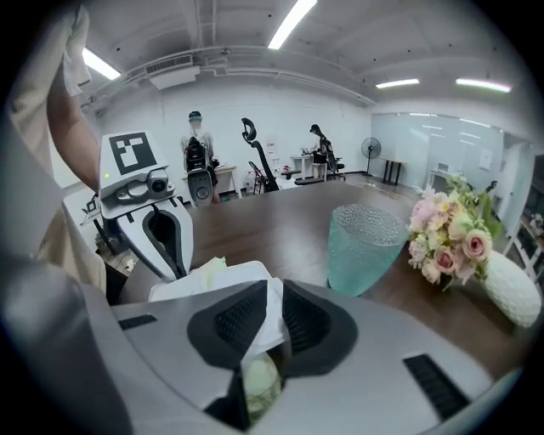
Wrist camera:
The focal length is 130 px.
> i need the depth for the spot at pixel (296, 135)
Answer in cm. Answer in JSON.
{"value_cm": 330.4}
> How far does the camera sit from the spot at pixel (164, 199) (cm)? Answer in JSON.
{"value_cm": 14.5}
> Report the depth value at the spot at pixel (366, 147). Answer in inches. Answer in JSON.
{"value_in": 155.7}
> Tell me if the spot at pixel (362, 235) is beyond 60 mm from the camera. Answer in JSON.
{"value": true}
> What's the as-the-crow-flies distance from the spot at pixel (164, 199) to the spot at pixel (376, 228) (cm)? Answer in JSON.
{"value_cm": 27.4}
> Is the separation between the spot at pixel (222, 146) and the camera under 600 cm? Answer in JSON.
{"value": true}
